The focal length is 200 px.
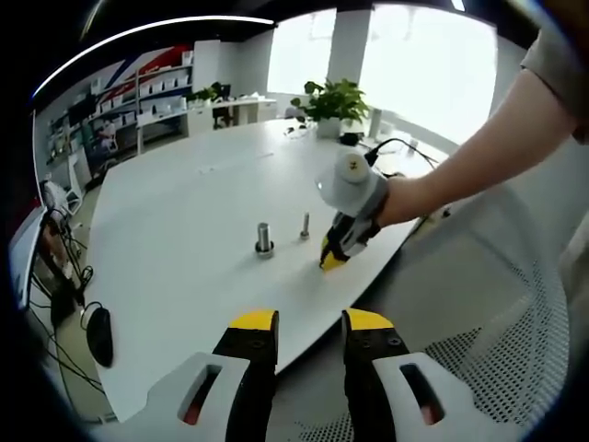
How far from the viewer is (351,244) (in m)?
0.273

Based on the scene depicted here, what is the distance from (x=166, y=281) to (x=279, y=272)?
21.3cm

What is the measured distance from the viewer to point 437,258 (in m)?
0.371

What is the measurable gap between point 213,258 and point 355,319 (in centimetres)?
31.3

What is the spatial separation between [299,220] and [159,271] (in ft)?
1.046

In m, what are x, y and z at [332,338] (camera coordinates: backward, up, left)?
(-0.250, -0.167, -0.038)

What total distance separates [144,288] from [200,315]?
13.5 centimetres

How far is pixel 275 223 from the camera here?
0.424 metres

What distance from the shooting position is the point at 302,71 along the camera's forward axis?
10.029ft

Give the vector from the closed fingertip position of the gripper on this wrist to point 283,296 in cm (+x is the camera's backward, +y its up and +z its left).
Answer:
(-16.8, -6.4, 3.3)

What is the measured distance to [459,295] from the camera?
276 mm

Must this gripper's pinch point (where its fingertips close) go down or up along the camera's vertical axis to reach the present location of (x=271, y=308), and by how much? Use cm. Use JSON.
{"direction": "down", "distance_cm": 7.7}

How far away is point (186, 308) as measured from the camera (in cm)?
24.6

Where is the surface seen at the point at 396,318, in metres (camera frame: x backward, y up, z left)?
(-0.271, -0.154, -0.147)

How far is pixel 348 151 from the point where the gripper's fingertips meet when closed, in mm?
161

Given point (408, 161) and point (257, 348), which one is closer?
point (257, 348)

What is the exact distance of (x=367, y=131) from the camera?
4.203 feet

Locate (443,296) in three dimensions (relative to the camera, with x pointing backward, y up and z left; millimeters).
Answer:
(-286, -136, -259)

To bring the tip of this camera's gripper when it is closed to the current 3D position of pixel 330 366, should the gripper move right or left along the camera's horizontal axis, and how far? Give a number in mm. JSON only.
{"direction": "right", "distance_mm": 36}

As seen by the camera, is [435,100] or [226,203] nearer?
[226,203]

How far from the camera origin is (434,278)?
32.6cm

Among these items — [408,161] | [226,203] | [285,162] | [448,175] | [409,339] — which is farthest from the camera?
[408,161]

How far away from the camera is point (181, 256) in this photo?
0.321 m

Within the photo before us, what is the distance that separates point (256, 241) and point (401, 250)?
12.28 inches

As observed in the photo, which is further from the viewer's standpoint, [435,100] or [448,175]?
[435,100]

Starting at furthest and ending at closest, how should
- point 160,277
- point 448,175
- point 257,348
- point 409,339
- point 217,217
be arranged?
point 217,217 > point 160,277 > point 409,339 > point 448,175 > point 257,348

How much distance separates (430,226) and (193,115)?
126.76 inches
